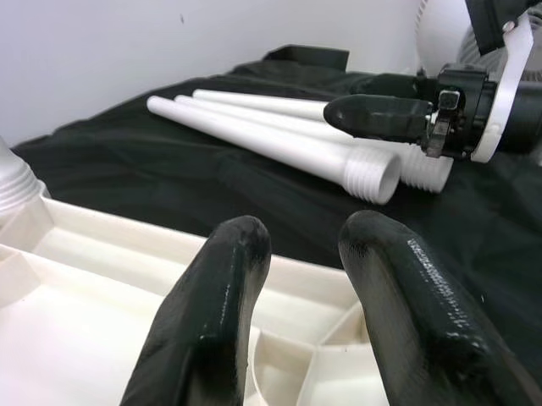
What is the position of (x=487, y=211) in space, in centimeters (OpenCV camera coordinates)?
(17.3, 0.7, 27.5)

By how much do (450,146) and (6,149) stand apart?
11.82 inches

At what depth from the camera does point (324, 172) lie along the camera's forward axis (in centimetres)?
29.7

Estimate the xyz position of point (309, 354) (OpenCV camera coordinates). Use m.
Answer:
(0.016, 0.068, 0.152)

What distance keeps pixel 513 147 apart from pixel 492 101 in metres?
0.033

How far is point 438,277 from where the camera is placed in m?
0.063

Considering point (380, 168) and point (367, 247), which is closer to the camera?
point (367, 247)

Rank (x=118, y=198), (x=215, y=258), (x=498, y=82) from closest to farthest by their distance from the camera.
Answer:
(x=215, y=258) < (x=498, y=82) < (x=118, y=198)

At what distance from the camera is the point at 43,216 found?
0.239m

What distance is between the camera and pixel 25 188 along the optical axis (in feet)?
0.761

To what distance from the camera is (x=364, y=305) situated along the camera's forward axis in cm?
8.6

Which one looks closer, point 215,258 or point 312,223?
point 215,258

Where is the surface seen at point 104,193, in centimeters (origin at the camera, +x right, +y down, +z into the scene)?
(-14.9, -0.8, 29.7)

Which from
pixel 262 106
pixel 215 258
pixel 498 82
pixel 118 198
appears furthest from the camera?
pixel 262 106

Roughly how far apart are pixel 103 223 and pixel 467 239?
261 mm

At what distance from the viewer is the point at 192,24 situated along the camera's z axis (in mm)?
573

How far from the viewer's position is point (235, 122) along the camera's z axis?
37.0 cm

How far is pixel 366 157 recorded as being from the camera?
0.902 feet

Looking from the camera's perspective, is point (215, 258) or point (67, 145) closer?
point (215, 258)

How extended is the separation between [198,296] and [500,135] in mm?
217

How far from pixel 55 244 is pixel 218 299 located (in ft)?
0.772

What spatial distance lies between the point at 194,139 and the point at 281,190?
0.151m

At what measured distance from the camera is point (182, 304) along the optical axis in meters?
0.062
